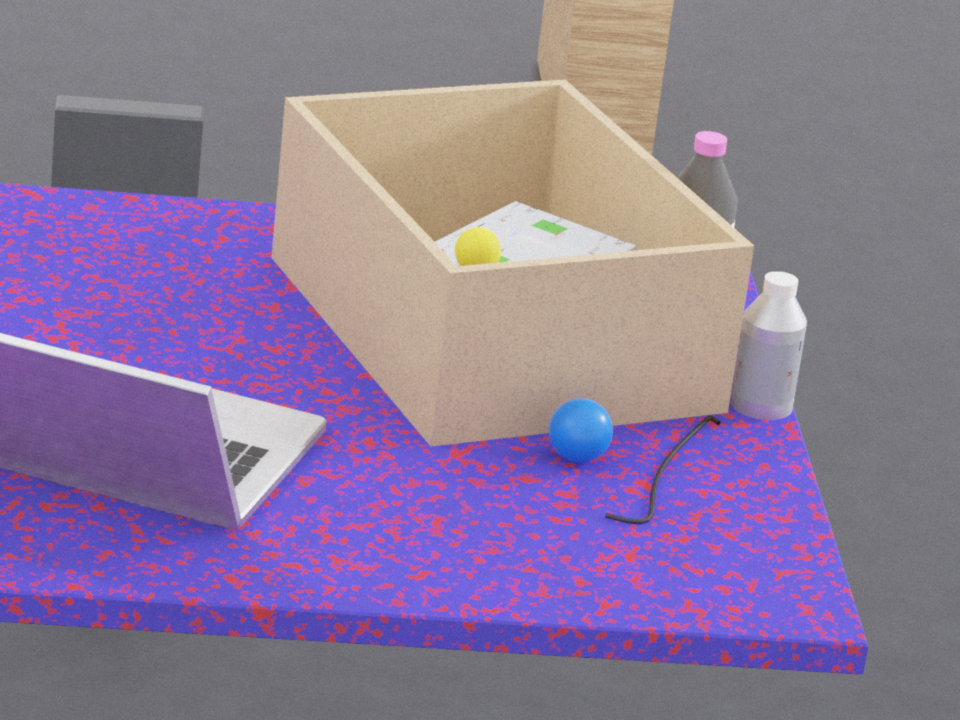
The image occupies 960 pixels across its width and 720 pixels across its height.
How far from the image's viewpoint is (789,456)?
2.929 metres

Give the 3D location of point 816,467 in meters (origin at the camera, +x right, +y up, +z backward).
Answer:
(0.499, -0.159, -4.804)

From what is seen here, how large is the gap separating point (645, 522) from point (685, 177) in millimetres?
426

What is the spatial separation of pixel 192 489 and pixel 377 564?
0.540ft

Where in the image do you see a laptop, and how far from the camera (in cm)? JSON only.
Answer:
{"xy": [144, 434], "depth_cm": 262.4}

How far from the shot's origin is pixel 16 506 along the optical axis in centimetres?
269.8

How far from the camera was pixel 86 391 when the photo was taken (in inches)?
102.35

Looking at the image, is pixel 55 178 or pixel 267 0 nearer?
pixel 55 178

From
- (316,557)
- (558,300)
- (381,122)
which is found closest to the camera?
(316,557)

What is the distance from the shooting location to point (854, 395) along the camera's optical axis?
5035 millimetres

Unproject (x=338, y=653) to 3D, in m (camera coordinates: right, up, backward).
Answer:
(-0.183, -0.380, -4.193)

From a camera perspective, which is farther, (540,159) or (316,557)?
(540,159)

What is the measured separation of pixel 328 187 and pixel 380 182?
0.160 meters

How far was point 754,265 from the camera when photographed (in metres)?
5.438

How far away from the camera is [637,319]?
2.903 m

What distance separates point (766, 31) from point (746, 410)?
140.41 inches

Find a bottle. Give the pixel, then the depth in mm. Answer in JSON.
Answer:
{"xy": [769, 351], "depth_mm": 2959}

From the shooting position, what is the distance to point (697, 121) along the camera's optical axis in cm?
599.6

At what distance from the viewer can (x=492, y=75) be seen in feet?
19.995
